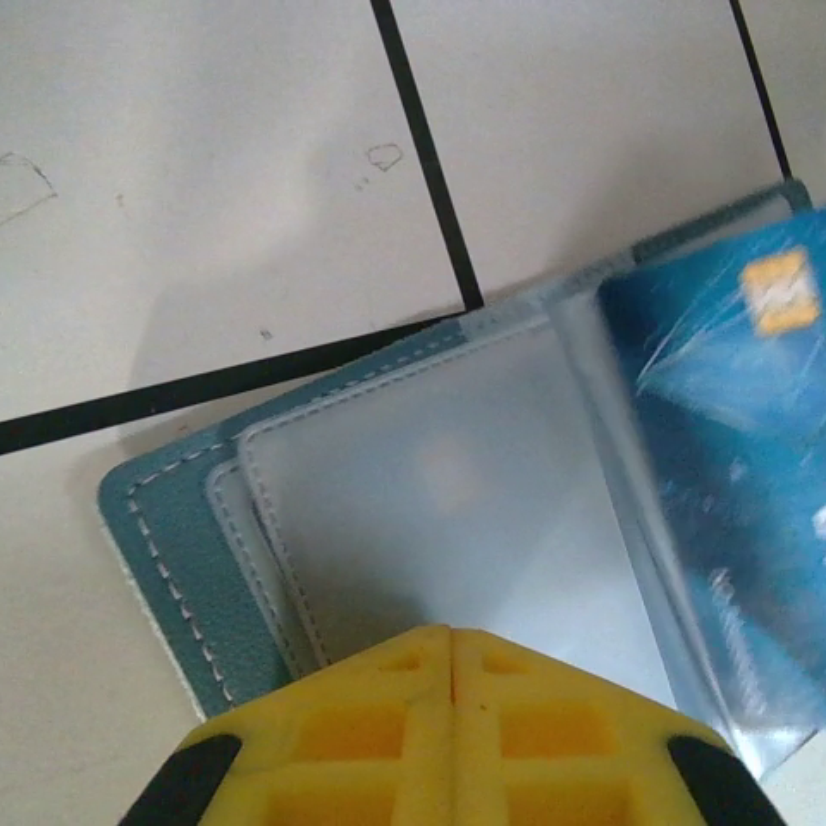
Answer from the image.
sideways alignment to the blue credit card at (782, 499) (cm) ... 5.3 right
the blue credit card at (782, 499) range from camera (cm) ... 10.5
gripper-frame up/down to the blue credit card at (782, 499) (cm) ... 1.4 up
